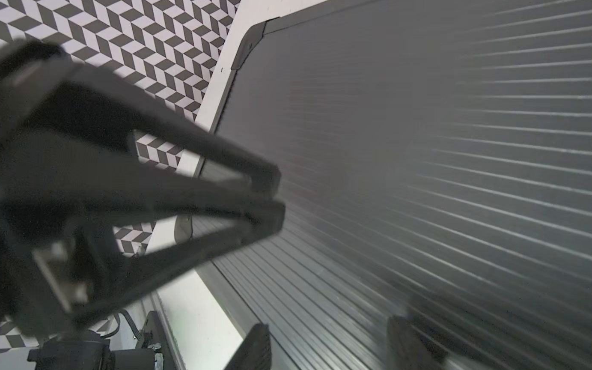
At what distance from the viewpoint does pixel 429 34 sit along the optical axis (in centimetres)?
13.4

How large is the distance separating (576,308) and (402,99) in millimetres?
93

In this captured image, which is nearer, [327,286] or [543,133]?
[543,133]

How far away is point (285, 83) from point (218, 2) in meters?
0.567

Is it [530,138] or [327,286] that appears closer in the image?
[530,138]

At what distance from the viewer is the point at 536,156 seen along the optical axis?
0.317 ft

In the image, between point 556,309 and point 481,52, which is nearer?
point 556,309

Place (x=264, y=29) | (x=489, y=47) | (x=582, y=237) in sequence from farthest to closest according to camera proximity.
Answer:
(x=264, y=29)
(x=489, y=47)
(x=582, y=237)

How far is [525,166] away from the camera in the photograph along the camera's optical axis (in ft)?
0.323

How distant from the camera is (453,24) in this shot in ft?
0.413

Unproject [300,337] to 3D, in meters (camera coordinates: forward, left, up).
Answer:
(0.155, -0.003, -0.073)

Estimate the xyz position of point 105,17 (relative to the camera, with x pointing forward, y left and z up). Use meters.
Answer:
(0.543, 0.374, 0.306)

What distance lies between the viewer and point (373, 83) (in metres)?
0.152

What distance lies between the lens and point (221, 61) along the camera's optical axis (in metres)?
0.650

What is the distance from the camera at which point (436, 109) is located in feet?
0.405

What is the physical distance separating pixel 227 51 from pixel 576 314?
2.134 ft

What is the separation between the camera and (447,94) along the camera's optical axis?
0.398 ft

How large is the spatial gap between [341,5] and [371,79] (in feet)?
0.241

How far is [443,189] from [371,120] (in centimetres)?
5.0

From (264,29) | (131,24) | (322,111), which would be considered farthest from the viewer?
(131,24)

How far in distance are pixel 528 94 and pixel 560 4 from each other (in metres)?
0.033

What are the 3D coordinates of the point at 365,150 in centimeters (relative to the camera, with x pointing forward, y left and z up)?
(14.6, -3.6, 1.7)

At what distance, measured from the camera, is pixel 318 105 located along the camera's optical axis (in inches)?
7.25
